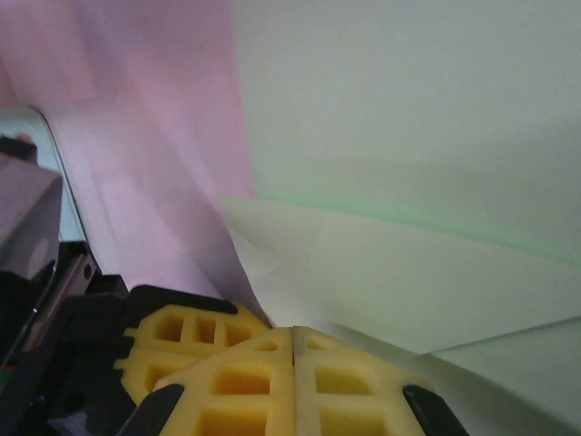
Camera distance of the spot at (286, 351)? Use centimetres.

7.6 cm.

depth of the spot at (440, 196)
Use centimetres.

7.1 cm.

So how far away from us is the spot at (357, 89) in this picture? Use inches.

3.0 in.

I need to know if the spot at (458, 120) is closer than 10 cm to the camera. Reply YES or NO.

YES.

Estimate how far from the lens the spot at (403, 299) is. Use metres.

0.086 m.

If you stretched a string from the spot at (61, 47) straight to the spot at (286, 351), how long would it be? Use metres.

0.287 m.

